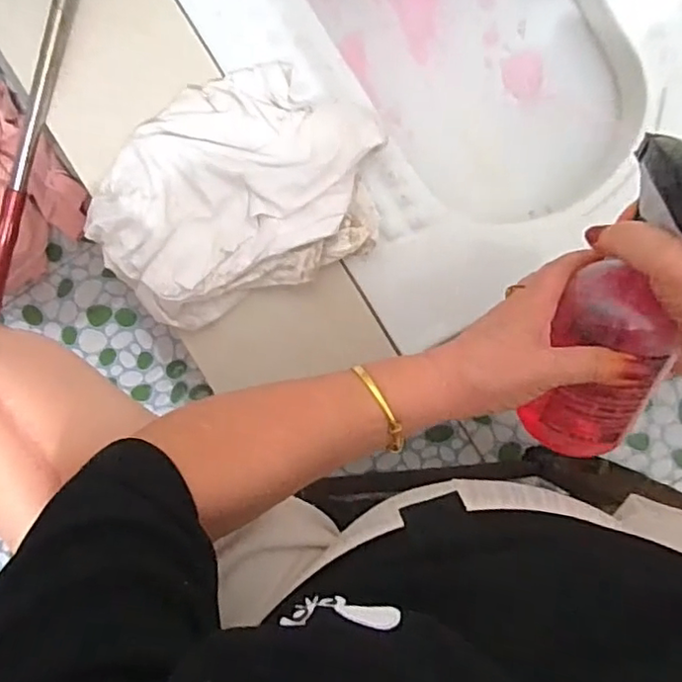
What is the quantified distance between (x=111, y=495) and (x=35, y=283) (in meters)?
0.52

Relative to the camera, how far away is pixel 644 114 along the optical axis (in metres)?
0.59

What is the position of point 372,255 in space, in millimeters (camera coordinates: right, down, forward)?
(27, -85, 595)

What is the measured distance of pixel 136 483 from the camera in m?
0.29

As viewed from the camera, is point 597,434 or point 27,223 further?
point 27,223

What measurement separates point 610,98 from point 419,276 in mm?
261

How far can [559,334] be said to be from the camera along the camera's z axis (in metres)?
0.40

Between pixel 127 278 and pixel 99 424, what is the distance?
232 millimetres

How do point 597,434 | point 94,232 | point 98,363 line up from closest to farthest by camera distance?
point 597,434 → point 94,232 → point 98,363

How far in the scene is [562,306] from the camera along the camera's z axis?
0.40 m

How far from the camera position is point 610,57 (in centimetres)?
61.7

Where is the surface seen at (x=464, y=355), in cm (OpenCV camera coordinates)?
(7.1, 0.8, 37.1)

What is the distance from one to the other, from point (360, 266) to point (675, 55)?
341mm

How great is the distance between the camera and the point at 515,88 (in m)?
0.66

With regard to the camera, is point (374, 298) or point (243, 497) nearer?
point (243, 497)

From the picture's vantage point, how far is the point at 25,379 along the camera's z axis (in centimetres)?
34.6

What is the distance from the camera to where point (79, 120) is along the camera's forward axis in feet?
1.93

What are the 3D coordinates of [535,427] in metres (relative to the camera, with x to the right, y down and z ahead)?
(0.132, 0.060, 0.440)

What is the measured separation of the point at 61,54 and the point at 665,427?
78.4 cm

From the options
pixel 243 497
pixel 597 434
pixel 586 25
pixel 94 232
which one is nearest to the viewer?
pixel 243 497

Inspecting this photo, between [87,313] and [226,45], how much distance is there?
0.36m

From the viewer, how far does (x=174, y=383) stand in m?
0.73
